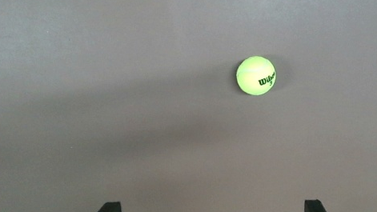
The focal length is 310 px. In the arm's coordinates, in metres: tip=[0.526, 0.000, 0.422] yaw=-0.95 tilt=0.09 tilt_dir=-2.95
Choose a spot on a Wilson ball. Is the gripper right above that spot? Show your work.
Wilson ball: at (256, 75)
Going straight down, the gripper lands at: (234, 79)
Error right in the image ≈ 0.038 m
Error up in the image ≈ 0.017 m
Image right, in the arm's axes = (cos(yaw), sin(yaw)) = (cos(-0.95), sin(-0.95)) = (0.582, -0.813)
Image up, in the arm's axes = (-sin(yaw), cos(yaw)) = (0.813, 0.582)
Move = error right × image right + error up × image up = 0.038 × (0.582, -0.813) + 0.017 × (0.813, 0.582) = (0.036, -0.021) m
New position = tip + move = (0.526, 0.000) + (0.036, -0.021) = (0.562, -0.021) m
Length of the move = √(0.036² + (-0.021)²) = 0.042 m
Lined up (within 0.02 m)? 0.042 ≥ 0.02, so no
